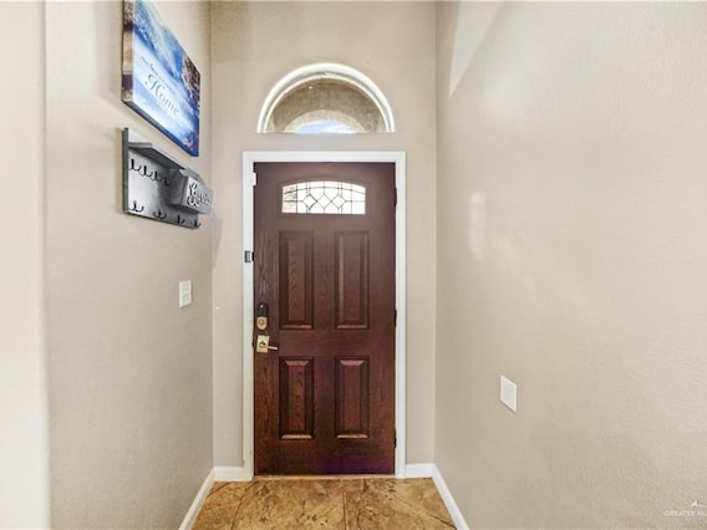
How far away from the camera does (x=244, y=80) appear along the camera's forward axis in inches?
84.2

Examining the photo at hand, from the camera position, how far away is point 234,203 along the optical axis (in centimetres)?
213

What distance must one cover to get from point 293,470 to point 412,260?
5.07 ft

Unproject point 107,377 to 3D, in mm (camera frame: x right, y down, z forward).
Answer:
(-809, 369, 1091)

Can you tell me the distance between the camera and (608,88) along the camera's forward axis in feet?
2.96

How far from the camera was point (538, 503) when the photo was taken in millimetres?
1183

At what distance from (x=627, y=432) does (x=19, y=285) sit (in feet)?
5.05

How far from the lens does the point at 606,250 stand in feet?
2.98

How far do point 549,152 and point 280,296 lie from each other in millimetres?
1613

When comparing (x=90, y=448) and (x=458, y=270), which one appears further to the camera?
(x=458, y=270)

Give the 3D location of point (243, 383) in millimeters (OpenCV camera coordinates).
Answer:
(-707, 757, 2163)

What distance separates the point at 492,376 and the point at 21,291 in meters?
1.62

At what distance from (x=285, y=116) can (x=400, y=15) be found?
37.6 inches

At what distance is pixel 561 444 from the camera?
1.07 metres

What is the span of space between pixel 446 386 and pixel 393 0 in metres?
2.40

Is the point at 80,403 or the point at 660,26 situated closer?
the point at 660,26

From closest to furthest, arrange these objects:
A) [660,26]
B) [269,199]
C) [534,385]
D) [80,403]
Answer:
[660,26], [80,403], [534,385], [269,199]

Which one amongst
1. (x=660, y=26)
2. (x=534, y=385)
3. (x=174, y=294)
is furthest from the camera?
(x=174, y=294)

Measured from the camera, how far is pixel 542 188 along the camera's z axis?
116cm

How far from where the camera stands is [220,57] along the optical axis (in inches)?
83.5

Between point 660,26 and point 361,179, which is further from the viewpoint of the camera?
point 361,179

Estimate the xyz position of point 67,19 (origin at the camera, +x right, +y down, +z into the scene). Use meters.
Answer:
(-0.78, -0.67, 0.90)

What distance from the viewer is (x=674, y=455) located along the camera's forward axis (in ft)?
2.48
